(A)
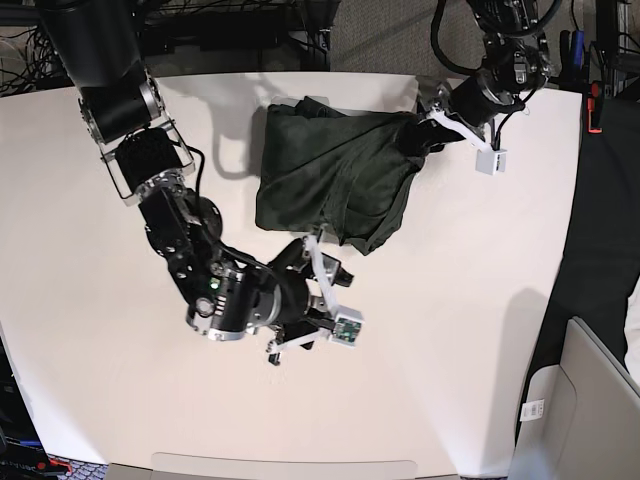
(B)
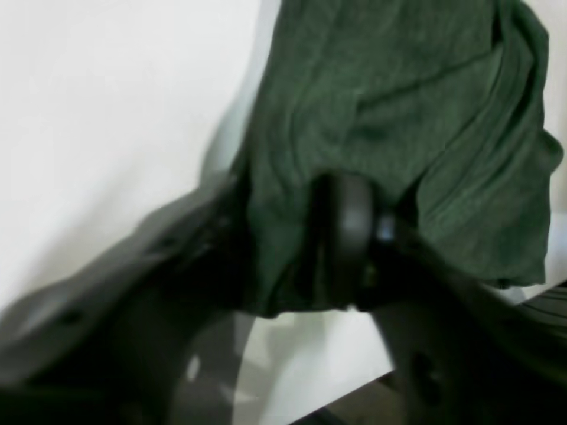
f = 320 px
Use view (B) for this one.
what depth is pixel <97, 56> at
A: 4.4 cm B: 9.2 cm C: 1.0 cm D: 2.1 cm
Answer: B
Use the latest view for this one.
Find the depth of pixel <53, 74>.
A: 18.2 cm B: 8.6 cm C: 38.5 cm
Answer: B
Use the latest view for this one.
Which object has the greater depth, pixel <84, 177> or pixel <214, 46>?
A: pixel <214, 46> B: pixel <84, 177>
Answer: A
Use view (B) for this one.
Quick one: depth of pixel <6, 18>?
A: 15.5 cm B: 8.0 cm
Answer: B
